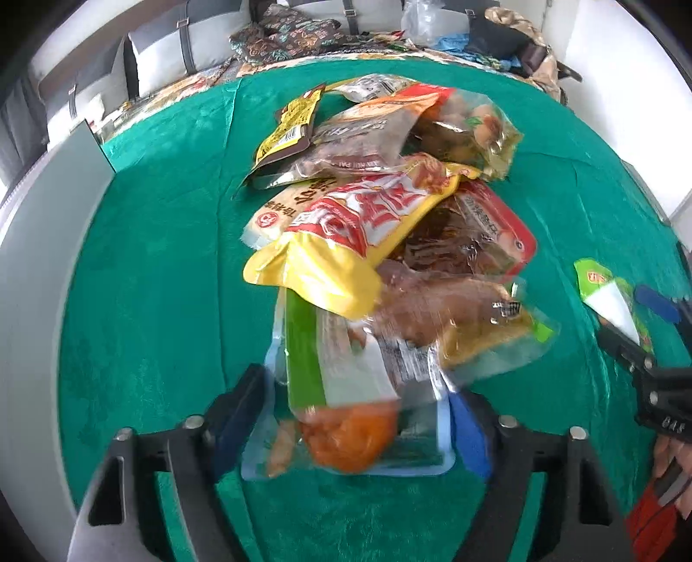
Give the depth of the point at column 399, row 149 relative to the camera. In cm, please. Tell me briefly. Approximately 14.4 cm.
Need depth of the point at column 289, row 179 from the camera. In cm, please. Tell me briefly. Looks like 16.0 cm.
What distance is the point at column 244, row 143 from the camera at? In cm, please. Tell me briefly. It's about 21.5 cm away.
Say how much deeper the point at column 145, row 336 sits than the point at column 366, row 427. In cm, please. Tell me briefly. I'd say 4.7 cm.
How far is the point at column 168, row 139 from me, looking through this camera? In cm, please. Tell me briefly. Its depth is about 24.2 cm.
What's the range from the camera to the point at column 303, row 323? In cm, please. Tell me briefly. It's about 10.1 cm away.
